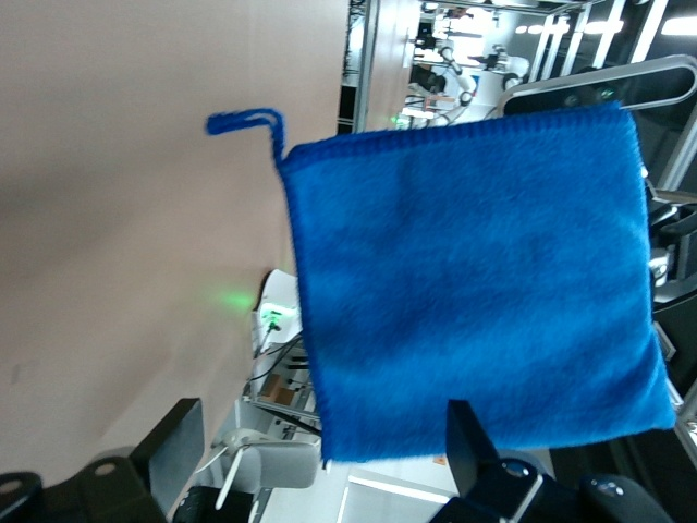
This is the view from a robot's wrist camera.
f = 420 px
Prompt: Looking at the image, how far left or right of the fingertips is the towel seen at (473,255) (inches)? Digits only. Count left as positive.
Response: -2.3

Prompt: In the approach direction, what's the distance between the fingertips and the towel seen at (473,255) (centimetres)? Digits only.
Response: 0.7

